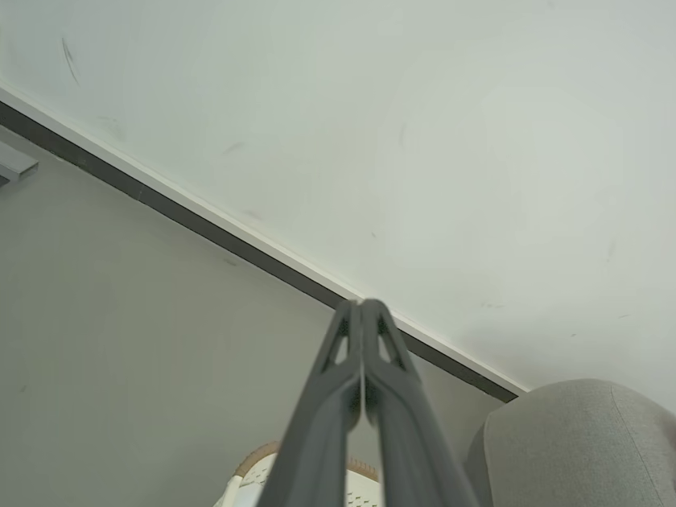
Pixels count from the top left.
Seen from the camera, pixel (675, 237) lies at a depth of 64cm.
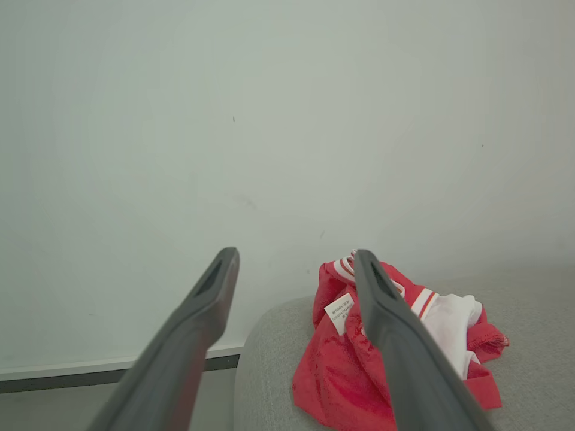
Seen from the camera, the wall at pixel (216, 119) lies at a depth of 56cm.
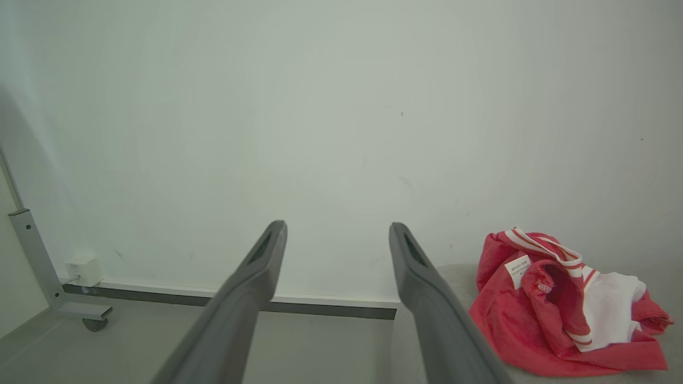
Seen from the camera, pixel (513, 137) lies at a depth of 59cm.
